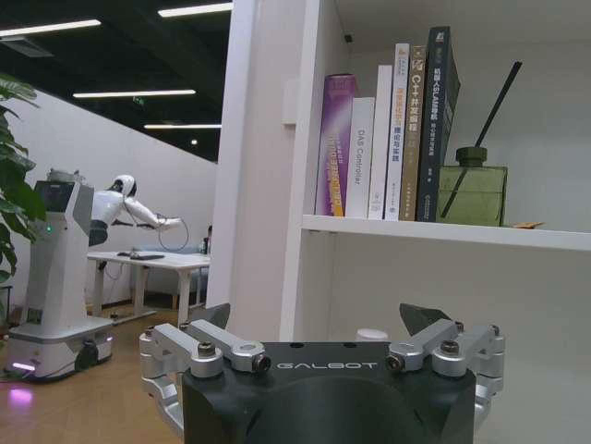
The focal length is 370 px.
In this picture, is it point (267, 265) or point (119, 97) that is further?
point (119, 97)

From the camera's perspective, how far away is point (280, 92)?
73.7cm

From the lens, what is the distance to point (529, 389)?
58.6 cm

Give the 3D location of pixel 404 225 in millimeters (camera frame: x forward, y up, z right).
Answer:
(420, 1, 126)

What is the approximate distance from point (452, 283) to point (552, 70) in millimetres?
386

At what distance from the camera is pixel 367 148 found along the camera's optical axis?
1.620 feet

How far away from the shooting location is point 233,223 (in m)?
0.74

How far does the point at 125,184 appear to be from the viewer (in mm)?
2859

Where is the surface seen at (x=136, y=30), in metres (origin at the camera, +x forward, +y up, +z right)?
(4.619, 2.497, -2.034)

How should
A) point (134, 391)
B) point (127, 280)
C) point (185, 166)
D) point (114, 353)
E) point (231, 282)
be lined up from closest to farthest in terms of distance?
1. point (231, 282)
2. point (134, 391)
3. point (114, 353)
4. point (127, 280)
5. point (185, 166)

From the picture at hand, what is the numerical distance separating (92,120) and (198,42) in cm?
229.7

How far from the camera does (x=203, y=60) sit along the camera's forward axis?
5.48 meters

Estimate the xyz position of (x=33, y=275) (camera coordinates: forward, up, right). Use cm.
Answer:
(228.1, -31.1, -165.1)

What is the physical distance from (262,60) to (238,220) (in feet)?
1.09

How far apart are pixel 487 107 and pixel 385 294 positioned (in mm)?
368

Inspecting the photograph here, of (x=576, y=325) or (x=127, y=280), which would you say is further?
(x=127, y=280)

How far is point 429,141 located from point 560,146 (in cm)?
28.6

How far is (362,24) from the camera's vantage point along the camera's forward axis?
59.4 cm

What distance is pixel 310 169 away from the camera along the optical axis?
47.7cm

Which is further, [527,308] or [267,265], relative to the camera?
[267,265]

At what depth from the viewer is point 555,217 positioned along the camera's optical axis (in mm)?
585

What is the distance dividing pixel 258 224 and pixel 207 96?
6356mm

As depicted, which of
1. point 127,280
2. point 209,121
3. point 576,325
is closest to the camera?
point 576,325
